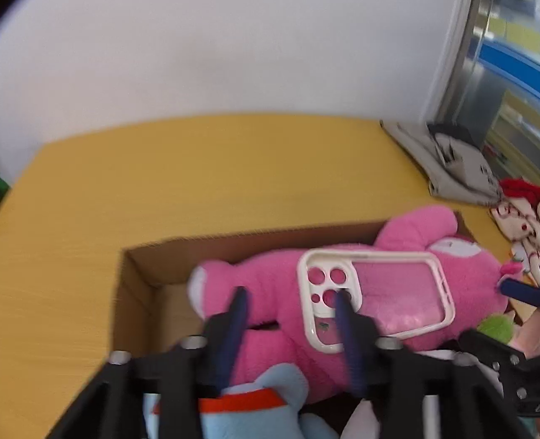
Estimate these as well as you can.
[request] Tell me which of the grey cloth bag at pixel 453,170 and the cardboard box at pixel 139,271 sits nearer to the lens.
[reply] cardboard box
[request] the depth at pixel 432,261 in cm? Digits only.
[reply] 22.0
[request] What is the distance between the camera and the big pink plush at pixel 269,271 in cm? Digits only.
[reply] 25.4
[request] What's the camera depth reading for pixel 121,189 in cm? Digits only.
[reply] 44.1
[request] What distance separates the yellow table at pixel 206,170 from the camera in cm? Digits only.
[reply] 49.7
[request] I want to know how far pixel 332,181 is from the camera. (in cm) Digits only.
[reply] 50.1
[request] What is the depth value of pixel 354,106 in cm? Digits only.
[reply] 73.9
[request] Tell me the distance from the viewpoint to pixel 402,183. (in cm) Digits only.
[reply] 52.1
